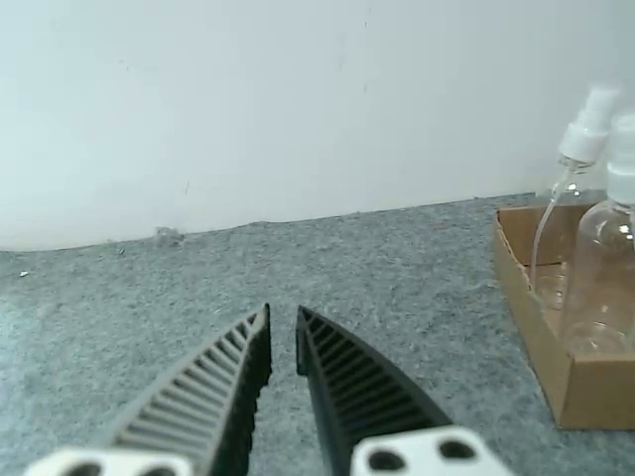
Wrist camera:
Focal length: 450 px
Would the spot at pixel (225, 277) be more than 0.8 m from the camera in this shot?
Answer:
No.
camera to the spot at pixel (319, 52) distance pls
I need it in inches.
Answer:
16.3
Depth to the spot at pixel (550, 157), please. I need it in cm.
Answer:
45.7
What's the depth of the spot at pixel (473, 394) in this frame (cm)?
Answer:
26.5
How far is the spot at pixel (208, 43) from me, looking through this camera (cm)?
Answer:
41.2
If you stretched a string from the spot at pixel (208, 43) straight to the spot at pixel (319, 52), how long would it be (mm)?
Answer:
102
